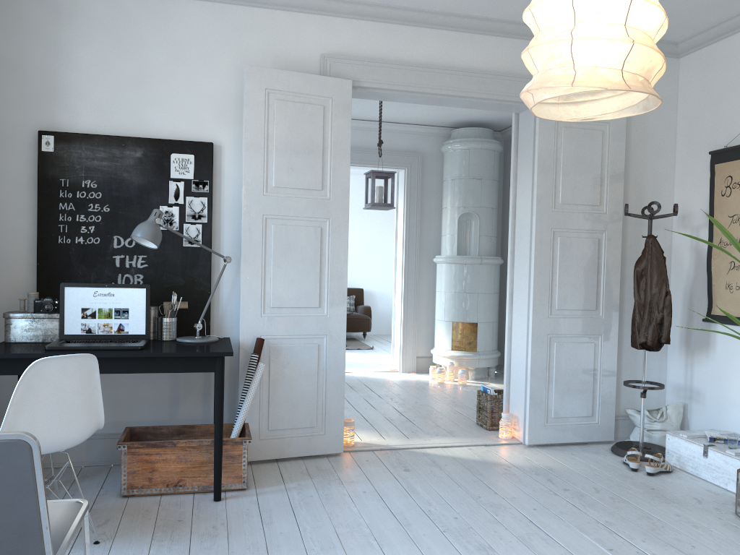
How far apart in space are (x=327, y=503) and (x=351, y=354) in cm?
555

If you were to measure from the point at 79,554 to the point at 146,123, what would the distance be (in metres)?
2.35

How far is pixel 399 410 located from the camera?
5.35m

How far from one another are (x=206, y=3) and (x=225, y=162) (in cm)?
94

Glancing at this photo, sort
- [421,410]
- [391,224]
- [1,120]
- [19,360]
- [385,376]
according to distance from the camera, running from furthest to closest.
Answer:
1. [391,224]
2. [385,376]
3. [421,410]
4. [1,120]
5. [19,360]

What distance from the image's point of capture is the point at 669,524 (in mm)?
3067

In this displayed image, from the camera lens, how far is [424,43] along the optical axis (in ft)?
13.6

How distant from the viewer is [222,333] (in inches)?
154

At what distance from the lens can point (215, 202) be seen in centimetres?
387

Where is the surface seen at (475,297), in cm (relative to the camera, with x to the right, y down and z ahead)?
(114, 9, 688)

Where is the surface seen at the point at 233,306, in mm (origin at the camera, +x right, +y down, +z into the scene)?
(-837, 102, 3914)

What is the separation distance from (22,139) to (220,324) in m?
1.51

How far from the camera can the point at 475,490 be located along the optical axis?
11.4 ft

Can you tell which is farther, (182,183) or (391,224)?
(391,224)

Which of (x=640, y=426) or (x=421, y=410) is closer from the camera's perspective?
(x=640, y=426)

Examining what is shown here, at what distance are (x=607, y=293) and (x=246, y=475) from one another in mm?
2700

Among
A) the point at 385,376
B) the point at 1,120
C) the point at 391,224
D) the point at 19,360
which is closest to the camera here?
the point at 19,360

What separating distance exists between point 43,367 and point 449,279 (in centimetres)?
499

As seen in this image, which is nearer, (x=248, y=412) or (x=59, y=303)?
(x=59, y=303)

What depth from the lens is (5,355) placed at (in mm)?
2916

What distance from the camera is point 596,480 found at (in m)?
3.68

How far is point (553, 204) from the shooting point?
431 cm

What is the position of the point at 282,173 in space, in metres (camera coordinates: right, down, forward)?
(-0.52, -0.69, 3.81)
